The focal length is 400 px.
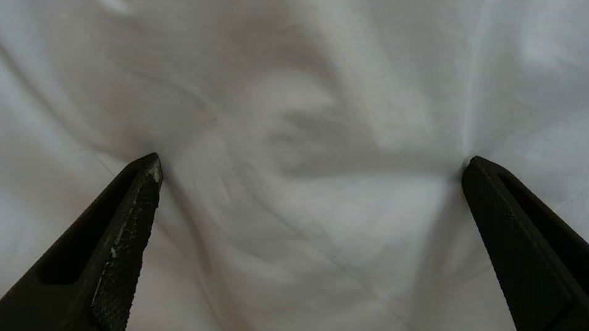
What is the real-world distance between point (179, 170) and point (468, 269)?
0.10 m

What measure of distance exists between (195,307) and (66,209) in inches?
2.22

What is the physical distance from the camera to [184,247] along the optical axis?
5.47 inches

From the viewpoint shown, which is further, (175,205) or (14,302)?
(175,205)

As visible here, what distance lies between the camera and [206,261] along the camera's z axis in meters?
0.14

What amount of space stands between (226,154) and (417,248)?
0.07 m

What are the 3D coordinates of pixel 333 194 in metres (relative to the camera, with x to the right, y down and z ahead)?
(0.012, 0.009, 0.123)

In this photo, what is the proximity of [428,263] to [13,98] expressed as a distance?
14.5 centimetres

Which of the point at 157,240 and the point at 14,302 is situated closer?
the point at 14,302

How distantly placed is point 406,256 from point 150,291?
0.297 ft

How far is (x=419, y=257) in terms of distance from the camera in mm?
129

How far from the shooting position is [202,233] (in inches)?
5.19

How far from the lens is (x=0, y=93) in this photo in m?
0.13

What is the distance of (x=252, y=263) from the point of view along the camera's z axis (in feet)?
0.42

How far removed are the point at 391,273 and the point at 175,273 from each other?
76 mm

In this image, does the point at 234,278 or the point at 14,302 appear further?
the point at 234,278

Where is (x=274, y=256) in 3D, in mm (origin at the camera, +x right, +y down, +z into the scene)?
(-6, 29, 125)

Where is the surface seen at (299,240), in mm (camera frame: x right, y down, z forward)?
(2, 23, 122)

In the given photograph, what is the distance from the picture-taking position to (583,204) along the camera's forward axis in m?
0.13

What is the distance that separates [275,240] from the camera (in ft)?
0.41
